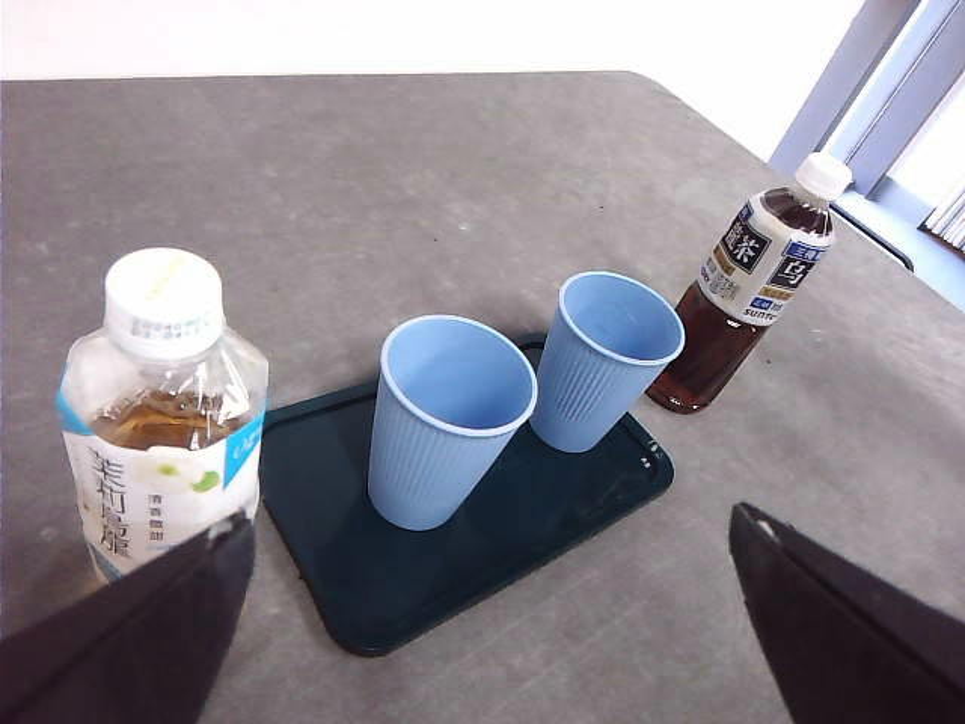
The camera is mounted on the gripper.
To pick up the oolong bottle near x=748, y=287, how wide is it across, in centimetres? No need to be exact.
Just about 6 centimetres.

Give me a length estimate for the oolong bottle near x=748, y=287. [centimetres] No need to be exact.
Roughly 21 centimetres at its longest.

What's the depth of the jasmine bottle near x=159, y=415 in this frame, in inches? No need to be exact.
8 inches.

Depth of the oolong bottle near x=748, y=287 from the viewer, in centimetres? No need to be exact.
I'd estimate 47 centimetres.

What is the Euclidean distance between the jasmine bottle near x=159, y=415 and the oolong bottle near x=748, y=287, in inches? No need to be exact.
Somewhere around 15 inches.

